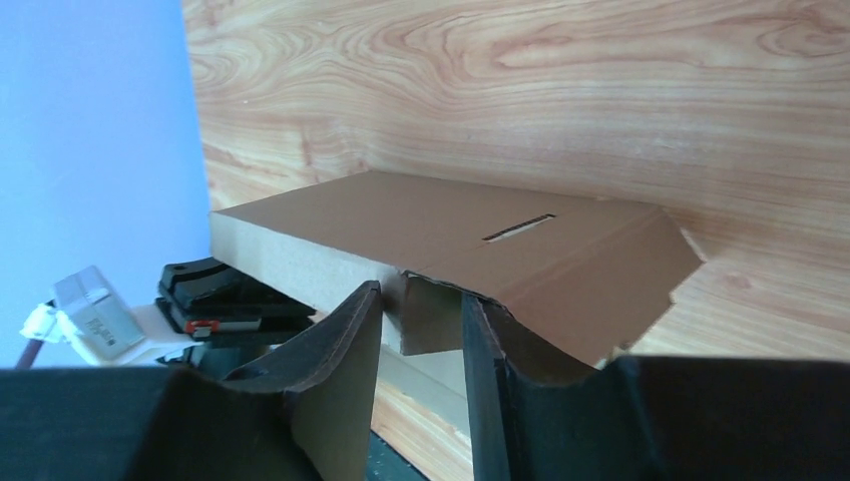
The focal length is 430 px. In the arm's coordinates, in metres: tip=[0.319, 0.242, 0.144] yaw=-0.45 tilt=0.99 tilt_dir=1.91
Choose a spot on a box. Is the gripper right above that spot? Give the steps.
Box: at (579, 261)
Spot straight below the gripper: (403, 289)
Offset right in the picture ≈ 0.039 m
Offset up in the picture ≈ 0.009 m
Picture right, in the arm's axes = (cos(yaw), sin(yaw)) = (cos(-0.45), sin(-0.45)) = (0.900, -0.435)
Picture up, in the arm's axes = (-sin(yaw), cos(yaw)) = (0.435, 0.900)
Move = offset right × picture right + offset up × picture up = 0.039 × (0.900, -0.435) + 0.009 × (0.435, 0.900) = (0.039, -0.009) m
New position = tip + move = (0.319, 0.242) + (0.039, -0.009) = (0.358, 0.233) m
Distance to move = √(0.039² + (-0.009)²) = 0.040 m
Lined up (within 0.02 m)? 0.040 ≥ 0.02, so no
